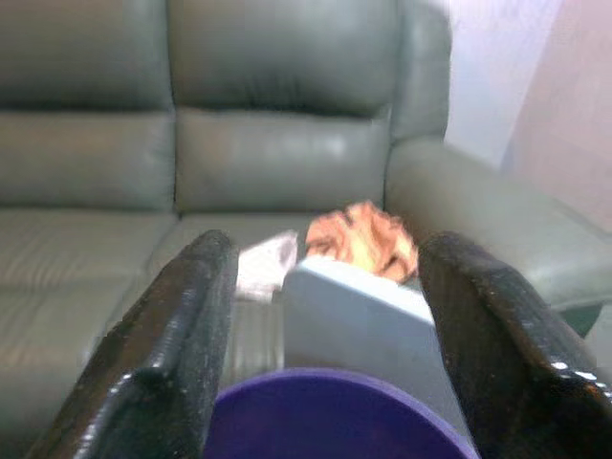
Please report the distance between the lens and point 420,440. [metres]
I'd say 0.324 m.

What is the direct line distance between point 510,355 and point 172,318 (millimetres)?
Roughly 53 mm.

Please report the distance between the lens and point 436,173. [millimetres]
It's about 825 mm away.

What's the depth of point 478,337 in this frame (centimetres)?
Looks like 6.8 cm.

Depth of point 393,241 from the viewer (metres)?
Around 0.771 m.

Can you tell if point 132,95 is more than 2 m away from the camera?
No

